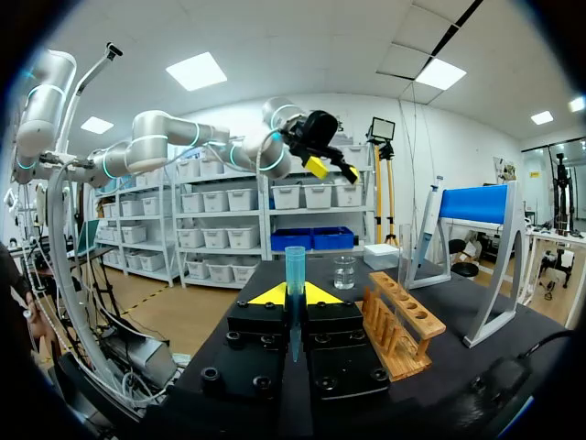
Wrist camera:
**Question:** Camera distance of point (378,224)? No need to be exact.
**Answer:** about 1.8 metres

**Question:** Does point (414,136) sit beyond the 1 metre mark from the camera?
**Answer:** yes

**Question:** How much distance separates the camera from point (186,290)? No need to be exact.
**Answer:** about 2.0 metres

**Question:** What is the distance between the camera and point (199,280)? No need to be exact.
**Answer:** about 2.1 metres

